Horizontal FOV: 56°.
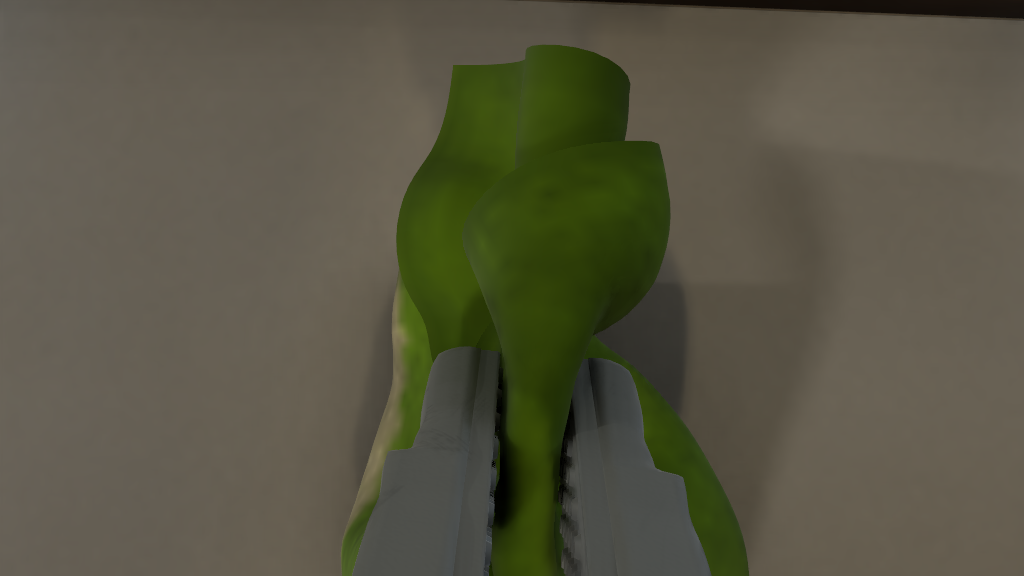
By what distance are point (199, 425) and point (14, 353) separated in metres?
0.05

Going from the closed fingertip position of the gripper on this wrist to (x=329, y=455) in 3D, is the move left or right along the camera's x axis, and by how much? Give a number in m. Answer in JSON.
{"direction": "left", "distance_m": 0.046}

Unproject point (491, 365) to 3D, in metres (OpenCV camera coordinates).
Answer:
(-0.003, 0.013, 0.158)

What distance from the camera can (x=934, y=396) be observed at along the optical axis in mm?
232

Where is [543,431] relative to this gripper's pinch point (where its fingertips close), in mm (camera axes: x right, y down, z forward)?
(1, 1, -32)

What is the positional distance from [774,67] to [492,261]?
12.7 centimetres

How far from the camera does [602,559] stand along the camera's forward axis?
4.32 inches

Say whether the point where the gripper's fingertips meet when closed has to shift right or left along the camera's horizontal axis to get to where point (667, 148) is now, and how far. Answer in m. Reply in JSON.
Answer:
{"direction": "right", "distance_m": 0.035}

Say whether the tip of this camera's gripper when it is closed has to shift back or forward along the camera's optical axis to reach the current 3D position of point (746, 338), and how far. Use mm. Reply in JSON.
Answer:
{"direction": "forward", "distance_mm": 65}

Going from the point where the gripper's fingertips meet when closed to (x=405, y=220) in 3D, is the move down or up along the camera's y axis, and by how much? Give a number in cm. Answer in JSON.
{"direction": "up", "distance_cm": 3.1}

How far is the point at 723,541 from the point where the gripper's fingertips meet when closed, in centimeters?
4.3

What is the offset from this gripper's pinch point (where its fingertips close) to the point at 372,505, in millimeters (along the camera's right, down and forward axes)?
(-32, 27, 35)

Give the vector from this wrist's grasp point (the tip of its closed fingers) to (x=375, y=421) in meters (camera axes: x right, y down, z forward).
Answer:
(-0.036, 0.013, 0.063)

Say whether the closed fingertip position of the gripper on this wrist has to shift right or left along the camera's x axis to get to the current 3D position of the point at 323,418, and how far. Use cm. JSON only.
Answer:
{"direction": "left", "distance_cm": 4.8}

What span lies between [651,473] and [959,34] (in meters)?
0.17

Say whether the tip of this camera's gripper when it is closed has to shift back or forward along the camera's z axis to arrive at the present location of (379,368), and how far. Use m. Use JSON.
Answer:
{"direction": "forward", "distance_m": 0.064}

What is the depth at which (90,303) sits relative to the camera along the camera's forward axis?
232 millimetres

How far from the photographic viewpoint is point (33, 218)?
0.766ft

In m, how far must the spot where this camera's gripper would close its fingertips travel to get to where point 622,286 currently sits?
0.04

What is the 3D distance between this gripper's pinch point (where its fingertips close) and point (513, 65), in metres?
0.06
